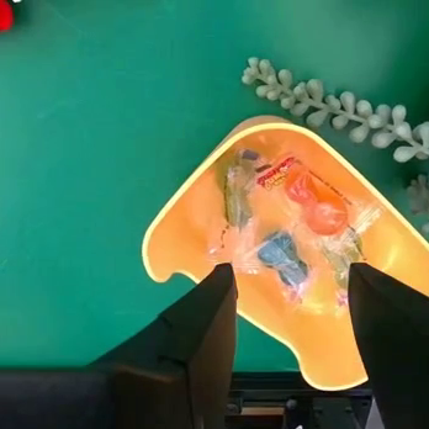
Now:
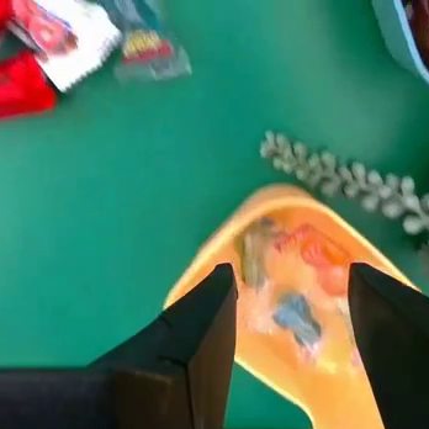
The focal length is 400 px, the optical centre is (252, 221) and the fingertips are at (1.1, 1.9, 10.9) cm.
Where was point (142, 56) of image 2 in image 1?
out of view
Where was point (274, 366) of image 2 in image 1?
[260, 306]
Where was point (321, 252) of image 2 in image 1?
[307, 187]
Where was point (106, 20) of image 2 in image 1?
out of view
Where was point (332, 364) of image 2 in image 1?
[318, 304]
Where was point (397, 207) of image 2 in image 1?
[388, 137]
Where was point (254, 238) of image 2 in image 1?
[237, 173]
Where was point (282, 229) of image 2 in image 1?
[267, 163]
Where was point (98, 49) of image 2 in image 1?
out of view
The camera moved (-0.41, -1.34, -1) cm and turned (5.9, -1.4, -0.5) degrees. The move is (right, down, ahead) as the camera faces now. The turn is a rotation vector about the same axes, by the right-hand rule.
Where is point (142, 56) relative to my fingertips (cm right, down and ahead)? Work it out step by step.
In image 1: out of view, so can't triangulate
Depth by eye ≈ 19.9 cm
Right of the camera = (x - centre x) · depth / focal length = (142 - 252) · 19.9 / 400 = -5.5 cm
Down from the camera = (y - centre y) · depth / focal length = (56 - 221) · 19.9 / 400 = -8.2 cm
Offset = (right, down, depth) - fingertips = (-5.5, -8.2, 19.9) - (1.1, 1.9, 10.9) = (-6.6, -10.1, 9.0) cm
Would closing now pinch that exact spot? no
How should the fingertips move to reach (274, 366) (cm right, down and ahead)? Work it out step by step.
In image 1: (260, 306)
Lens distortion: small
Corrected for the turn = (260, 306) rotated by (-5.9, 1.4, 0.5) degrees = (269, 350)
Parallax in y = 350 - 366 = -16 px
Pixels from centre = 350 - 221 = 129 px
Depth = (focal length · move down - pixels from centre · move ahead) / parallax = (400 · (-1.34) - 129 · (-1)) / (-16) = (-536 - (-129)) / (-16) = -407 / (-16) = 25.4 cm
Right of the camera = (x - centre x) · depth / focal length = (274 - 252) · 25.4 / 400 = 1.4 cm
Down from the camera = (y - centre y) · depth / focal length = (366 - 221) · 25.4 / 400 = 9.2 cm
Offset = (right, down, depth) - fingertips = (1.4, 9.2, 25.4) - (1.1, 1.9, 10.9) = (0.3, 7.3, 14.5) cm
Would closing now pinch that exact spot? no
